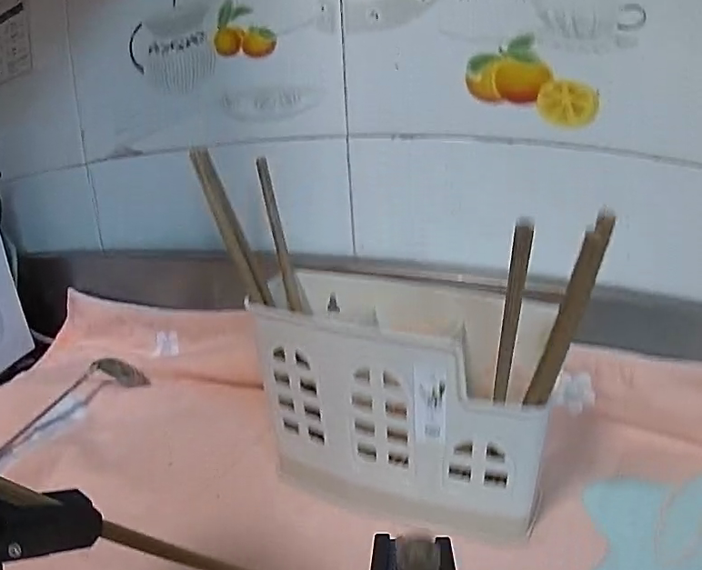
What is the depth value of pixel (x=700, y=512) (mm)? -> 321 mm
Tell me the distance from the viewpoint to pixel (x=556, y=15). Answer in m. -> 0.356 m
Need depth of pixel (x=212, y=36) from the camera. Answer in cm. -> 47.1 cm
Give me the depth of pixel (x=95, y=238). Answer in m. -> 0.630 m
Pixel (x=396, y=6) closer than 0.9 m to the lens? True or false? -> true
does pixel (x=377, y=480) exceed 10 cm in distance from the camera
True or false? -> true
